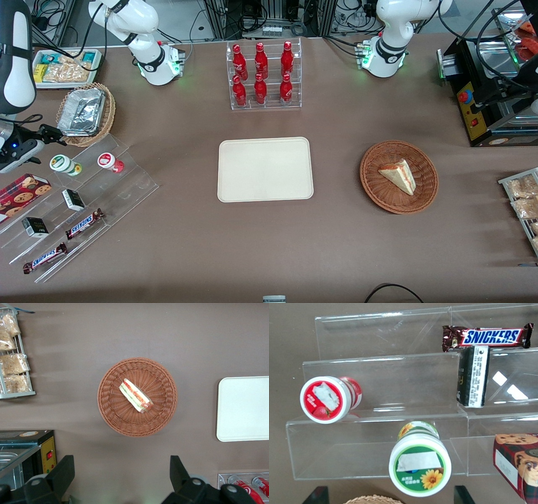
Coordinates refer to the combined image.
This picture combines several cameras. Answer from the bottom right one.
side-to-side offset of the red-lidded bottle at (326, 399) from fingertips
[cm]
left: 8.0

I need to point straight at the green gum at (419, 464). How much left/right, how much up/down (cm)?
right: 2.1, then up: 0.6

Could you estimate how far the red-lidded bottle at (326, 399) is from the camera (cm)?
24.1

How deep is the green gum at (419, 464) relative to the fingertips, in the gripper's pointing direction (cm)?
3.1

